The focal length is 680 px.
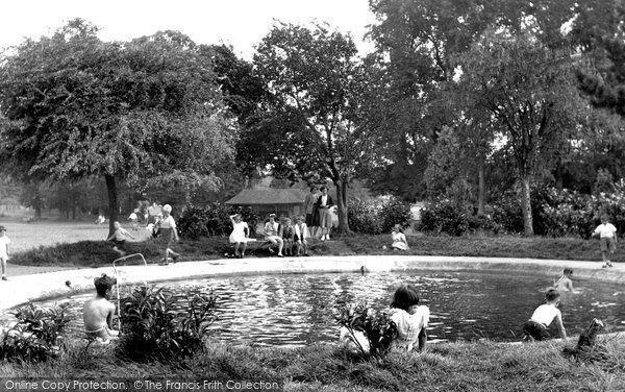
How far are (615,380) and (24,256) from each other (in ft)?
63.9

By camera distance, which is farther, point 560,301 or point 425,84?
point 425,84

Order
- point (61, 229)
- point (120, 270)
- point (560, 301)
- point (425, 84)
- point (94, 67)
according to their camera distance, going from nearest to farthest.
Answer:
1. point (560, 301)
2. point (120, 270)
3. point (94, 67)
4. point (425, 84)
5. point (61, 229)

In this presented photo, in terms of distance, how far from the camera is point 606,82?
16.3 meters

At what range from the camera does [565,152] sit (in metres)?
29.2

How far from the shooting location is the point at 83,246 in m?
23.2

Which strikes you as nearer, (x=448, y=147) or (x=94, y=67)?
(x=94, y=67)

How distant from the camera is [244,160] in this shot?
1248 inches

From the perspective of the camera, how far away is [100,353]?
24.2 ft

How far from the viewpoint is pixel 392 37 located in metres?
41.8

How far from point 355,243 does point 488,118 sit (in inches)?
340

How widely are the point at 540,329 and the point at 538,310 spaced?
1.83ft

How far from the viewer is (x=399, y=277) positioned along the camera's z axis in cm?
1922

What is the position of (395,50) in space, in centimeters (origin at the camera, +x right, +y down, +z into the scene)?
(516, -906, 4262)

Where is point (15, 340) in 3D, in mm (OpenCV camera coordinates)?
(-3149, 1528, 7242)

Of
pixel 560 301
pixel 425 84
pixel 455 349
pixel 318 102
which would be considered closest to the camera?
pixel 455 349

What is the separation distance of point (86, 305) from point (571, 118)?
76.3ft

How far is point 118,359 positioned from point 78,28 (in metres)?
20.9

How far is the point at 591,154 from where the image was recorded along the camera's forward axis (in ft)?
105

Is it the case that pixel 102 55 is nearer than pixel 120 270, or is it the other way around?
pixel 120 270

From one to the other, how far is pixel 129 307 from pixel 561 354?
465 centimetres

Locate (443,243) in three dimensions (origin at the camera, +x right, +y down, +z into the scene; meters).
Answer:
(4.97, 1.80, 25.98)

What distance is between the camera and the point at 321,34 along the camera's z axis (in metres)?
31.0
